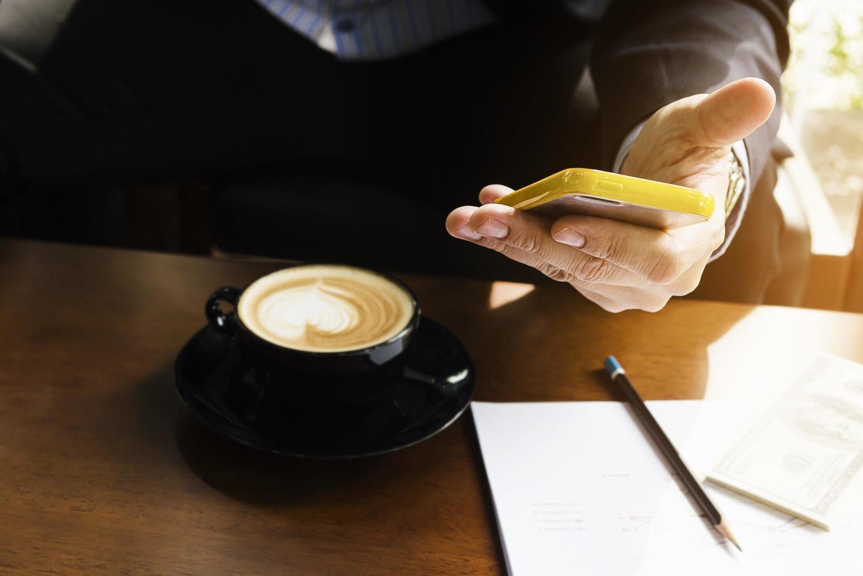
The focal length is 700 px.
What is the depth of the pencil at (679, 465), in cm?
47.3
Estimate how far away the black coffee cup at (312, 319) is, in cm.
45.9
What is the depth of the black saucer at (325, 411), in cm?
47.9
